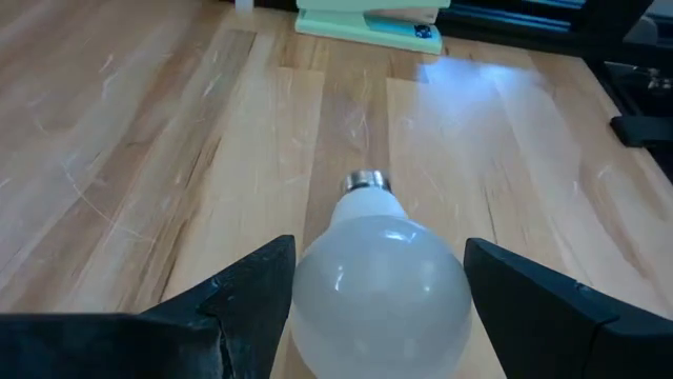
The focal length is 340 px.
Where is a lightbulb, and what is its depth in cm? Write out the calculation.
Position in the image: (379, 278)
Edges: (294, 274), (465, 274)
Apparent span = 465 - 294 = 171 px
Real span: about 4.9 cm
Distance = focal length * real span / apparent span = 340 * 4.9 / 171 = 9.7 cm
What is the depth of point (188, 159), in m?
0.18
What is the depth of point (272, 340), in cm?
8.5
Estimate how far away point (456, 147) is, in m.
0.21
